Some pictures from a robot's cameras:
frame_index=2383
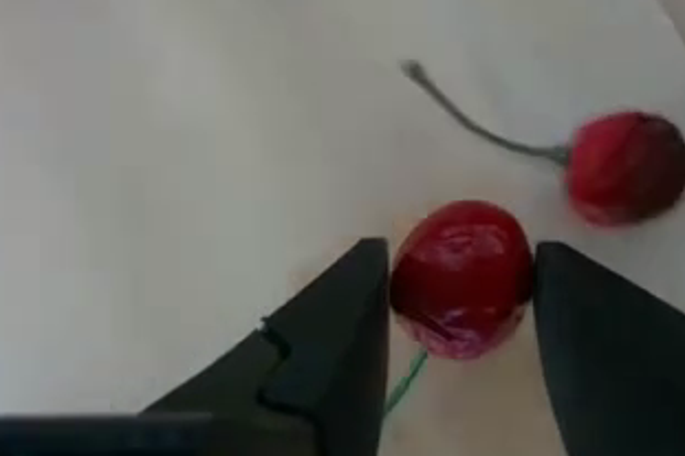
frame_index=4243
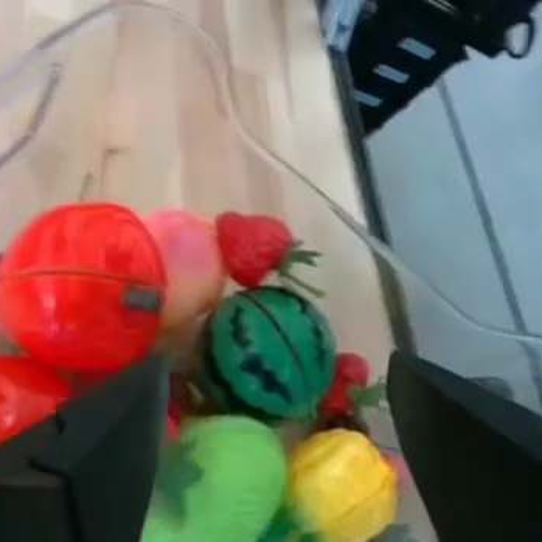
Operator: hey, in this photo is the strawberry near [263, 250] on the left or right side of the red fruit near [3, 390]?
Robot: Right.
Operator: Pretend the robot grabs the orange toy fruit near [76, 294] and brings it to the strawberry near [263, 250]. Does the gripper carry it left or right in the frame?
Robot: Right.
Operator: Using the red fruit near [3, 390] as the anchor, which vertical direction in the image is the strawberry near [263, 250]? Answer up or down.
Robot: Up.
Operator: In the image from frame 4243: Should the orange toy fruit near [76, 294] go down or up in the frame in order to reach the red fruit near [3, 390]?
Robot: Down.
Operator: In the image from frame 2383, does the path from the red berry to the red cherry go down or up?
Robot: Down.
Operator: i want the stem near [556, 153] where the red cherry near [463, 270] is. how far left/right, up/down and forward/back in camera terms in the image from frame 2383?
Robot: 0.8in left / 0.6in down / 1.3in back.
